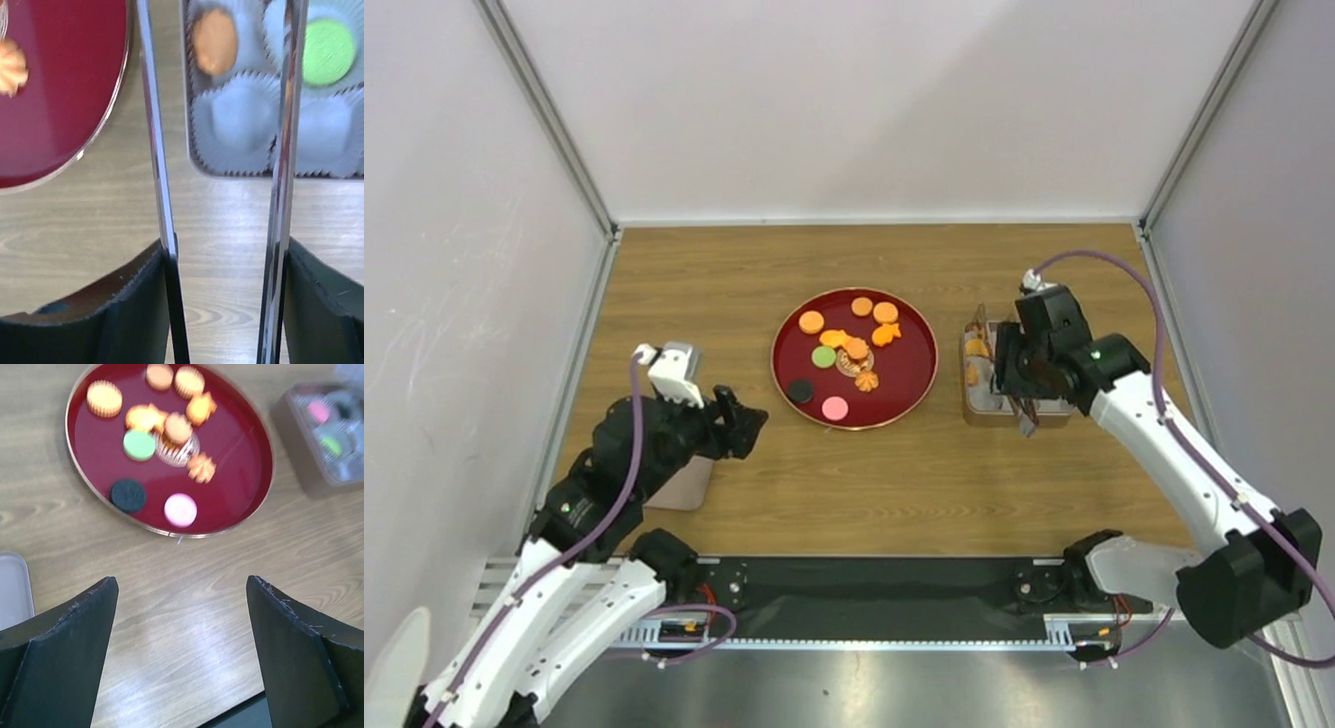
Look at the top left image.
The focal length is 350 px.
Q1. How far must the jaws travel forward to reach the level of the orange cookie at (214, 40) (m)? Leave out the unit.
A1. 0.170

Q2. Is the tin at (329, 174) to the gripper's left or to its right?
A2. right

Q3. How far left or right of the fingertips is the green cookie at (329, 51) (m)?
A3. right 0.075

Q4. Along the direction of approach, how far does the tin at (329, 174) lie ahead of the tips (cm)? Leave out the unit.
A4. 10.5

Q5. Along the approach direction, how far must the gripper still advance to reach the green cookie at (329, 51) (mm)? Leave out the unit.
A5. 167

